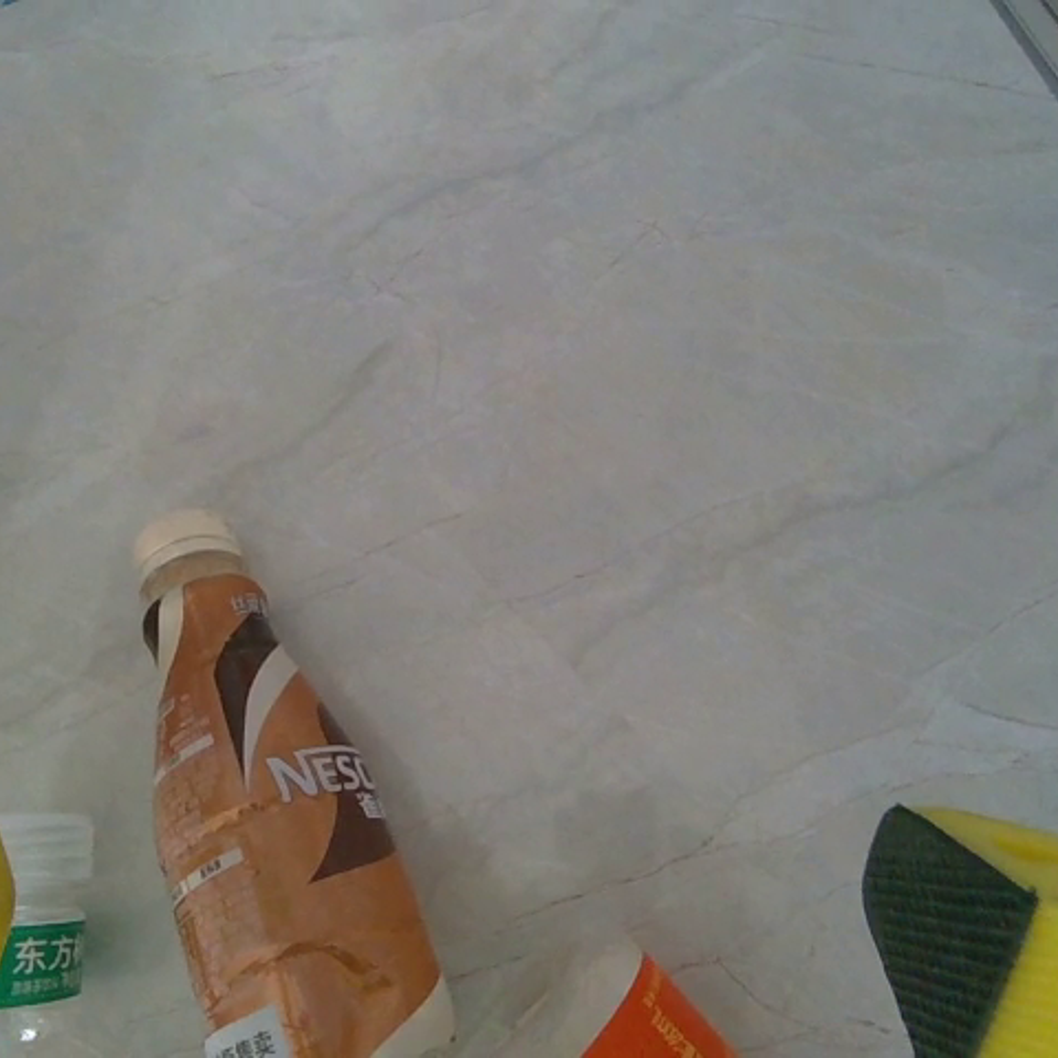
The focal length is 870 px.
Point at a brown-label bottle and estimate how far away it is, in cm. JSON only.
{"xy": [309, 953], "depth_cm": 18.8}
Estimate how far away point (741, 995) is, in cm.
22.2
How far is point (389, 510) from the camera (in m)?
0.28
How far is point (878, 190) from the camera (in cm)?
28.9
